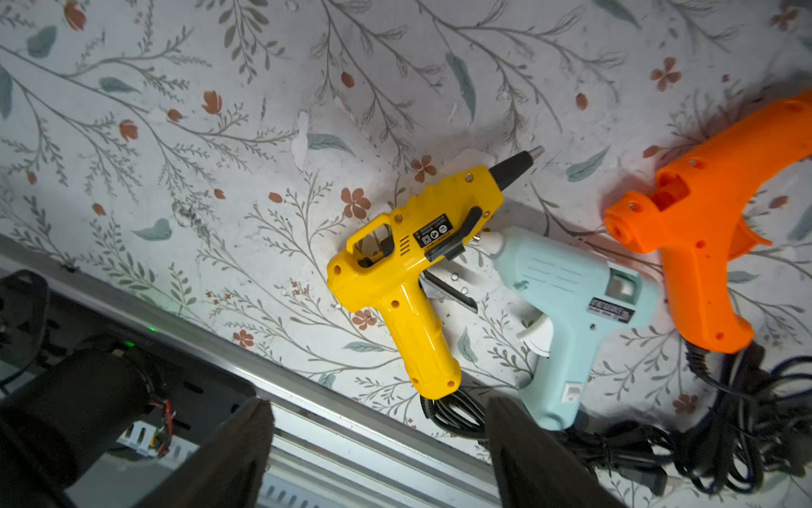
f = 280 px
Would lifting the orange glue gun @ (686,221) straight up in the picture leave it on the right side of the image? yes
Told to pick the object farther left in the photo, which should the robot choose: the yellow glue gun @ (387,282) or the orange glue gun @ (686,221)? the yellow glue gun
